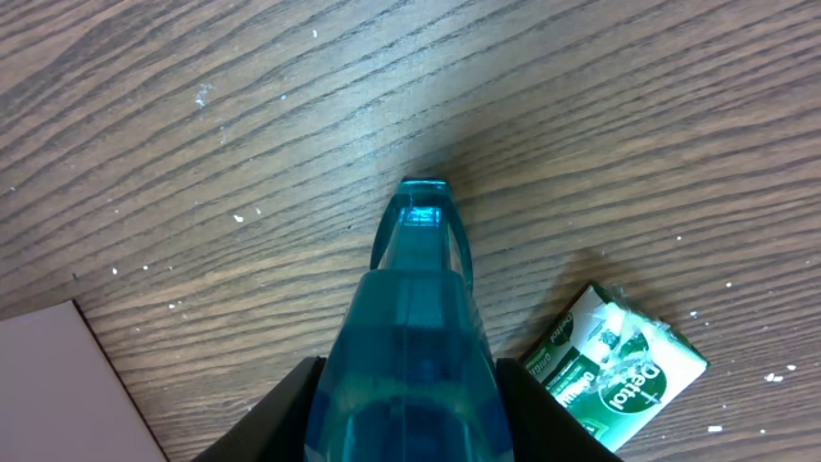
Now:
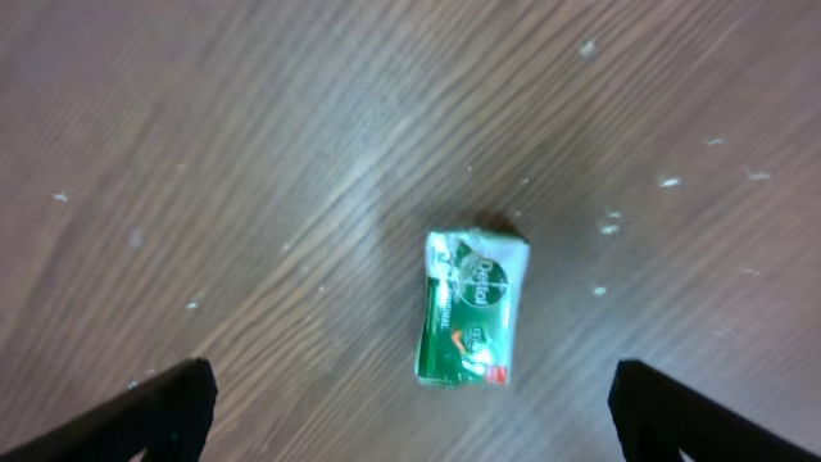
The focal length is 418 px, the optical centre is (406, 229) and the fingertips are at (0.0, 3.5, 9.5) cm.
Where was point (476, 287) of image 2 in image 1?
[623, 388]
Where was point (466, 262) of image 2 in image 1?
[631, 357]
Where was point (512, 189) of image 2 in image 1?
[709, 284]
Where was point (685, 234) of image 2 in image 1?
out of view
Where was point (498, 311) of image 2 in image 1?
[625, 419]
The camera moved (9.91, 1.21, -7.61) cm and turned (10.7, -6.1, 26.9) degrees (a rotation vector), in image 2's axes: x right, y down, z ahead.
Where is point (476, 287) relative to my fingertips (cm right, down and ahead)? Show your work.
Match in image 1: (623, 388)
Lens distortion: small
Corrected for the turn = (623, 388) rotated by (-10.7, 6.1, -26.9) degrees = (777, 349)
Disparity in x = 777 - 476 = 301 px
Pixels from centre = 777 - 406 = 371 px
Depth = (focal length × move right - pixels from centre × move ahead) / disparity = (418 × 9.91 - 371 × (-7.61)) / 301 = (4142.38 - (-2823.31)) / 301 = 6965.69 / 301 = 23.1 cm
Right of the camera = (x - centre x) × depth / focal length = (476 - 406) × 23.1 / 418 = 3.9 cm
Down from the camera = (y - centre y) × depth / focal length = (287 - 229) × 23.1 / 418 = 3.2 cm
From the fingertips = (right, down, depth) - fingertips = (3.9, 3.2, 23.1) - (0.0, 3.5, 9.5) = (3.9, -0.3, 13.6) cm
Between the fingers? no
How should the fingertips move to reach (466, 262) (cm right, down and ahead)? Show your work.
Match in image 1: (631, 357)
Lens distortion: small
Corrected for the turn = (631, 357) rotated by (-10.7, 6.1, -26.9) degrees = (764, 312)
Disparity in x = 764 - 466 = 298 px
Pixels from centre = 764 - 406 = 358 px
Depth = (focal length × move right - pixels from centre × move ahead) / disparity = (418 × 9.91 - 358 × (-7.61)) / 298 = (4142.38 - (-2724.38)) / 298 = 6866.76 / 298 = 23.0 cm
Right of the camera = (x - centre x) × depth / focal length = (466 - 406) × 23.0 / 418 = 3.3 cm
Down from the camera = (y - centre y) × depth / focal length = (262 - 229) × 23.0 / 418 = 1.8 cm
From the fingertips = (right, down, depth) - fingertips = (3.3, 1.8, 23.0) - (0.0, 3.5, 9.5) = (3.3, -1.7, 13.5) cm
Between the fingers? no
